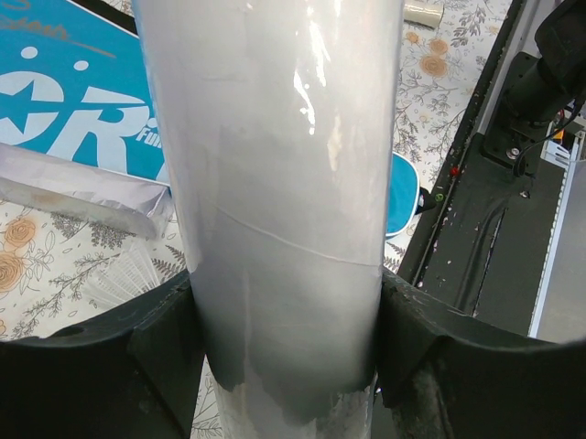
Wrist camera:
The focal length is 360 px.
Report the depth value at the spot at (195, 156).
78 millimeters.
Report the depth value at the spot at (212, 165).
76 millimeters.
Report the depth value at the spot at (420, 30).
516 millimeters.
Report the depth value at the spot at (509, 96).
459 millimeters.
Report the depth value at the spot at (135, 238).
357 millimeters.
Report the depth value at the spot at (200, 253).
90 millimeters.
